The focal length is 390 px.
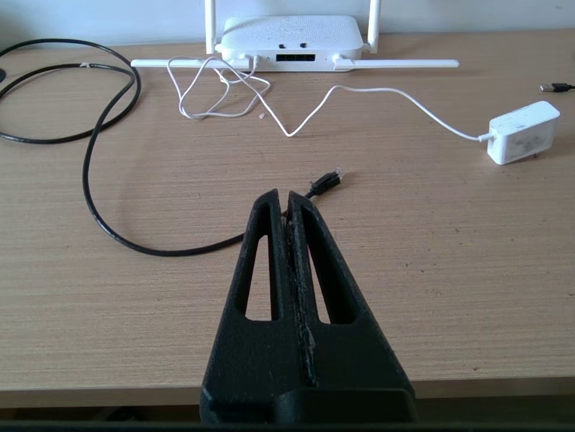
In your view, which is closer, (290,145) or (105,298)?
(105,298)

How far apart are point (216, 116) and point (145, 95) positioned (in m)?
0.12

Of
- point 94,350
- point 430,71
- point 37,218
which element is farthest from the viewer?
point 430,71

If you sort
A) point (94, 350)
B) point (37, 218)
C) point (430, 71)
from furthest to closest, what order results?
1. point (430, 71)
2. point (37, 218)
3. point (94, 350)

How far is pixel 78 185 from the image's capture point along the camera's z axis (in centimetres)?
40.7

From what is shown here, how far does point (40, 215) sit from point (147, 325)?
184 mm

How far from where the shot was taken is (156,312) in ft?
1.02

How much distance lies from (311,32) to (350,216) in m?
0.34

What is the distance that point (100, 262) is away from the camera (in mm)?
340

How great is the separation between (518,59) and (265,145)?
43.0cm

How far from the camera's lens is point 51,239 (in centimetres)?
35.6

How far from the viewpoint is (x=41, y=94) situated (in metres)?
0.53

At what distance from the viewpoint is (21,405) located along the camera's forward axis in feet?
0.89

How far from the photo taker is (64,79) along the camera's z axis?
0.56 meters

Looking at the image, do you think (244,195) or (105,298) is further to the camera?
(244,195)

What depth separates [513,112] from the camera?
424mm

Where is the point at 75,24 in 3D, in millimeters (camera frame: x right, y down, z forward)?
(-357, -321, 616)

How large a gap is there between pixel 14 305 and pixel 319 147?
0.35 meters

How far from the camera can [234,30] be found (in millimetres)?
598

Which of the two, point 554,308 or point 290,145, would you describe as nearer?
point 554,308

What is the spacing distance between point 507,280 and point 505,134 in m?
0.16

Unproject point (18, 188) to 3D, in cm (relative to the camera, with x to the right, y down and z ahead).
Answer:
(-30.0, -3.1, 40.1)

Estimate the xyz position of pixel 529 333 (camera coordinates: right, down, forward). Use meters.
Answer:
(0.185, 0.090, 0.314)
